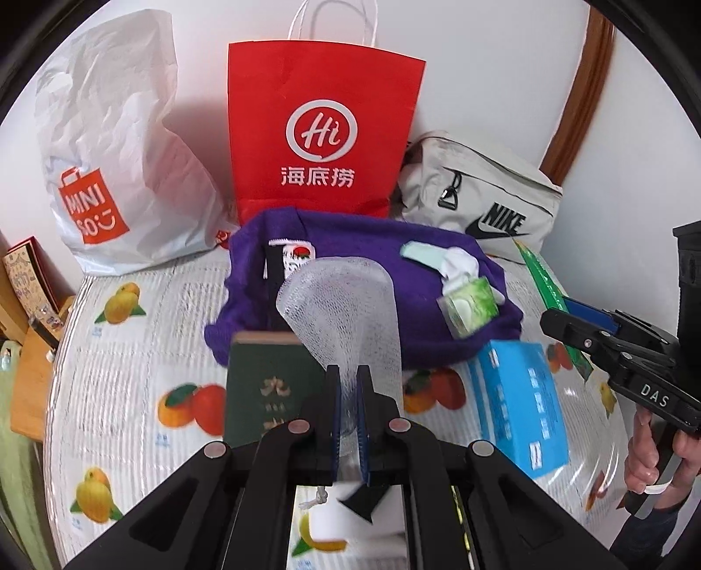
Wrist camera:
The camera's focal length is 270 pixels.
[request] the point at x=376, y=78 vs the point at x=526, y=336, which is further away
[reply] The point at x=526, y=336.
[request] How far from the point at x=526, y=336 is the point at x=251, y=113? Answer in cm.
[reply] 47.2 centimetres.
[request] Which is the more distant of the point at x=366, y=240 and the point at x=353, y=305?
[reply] The point at x=366, y=240.
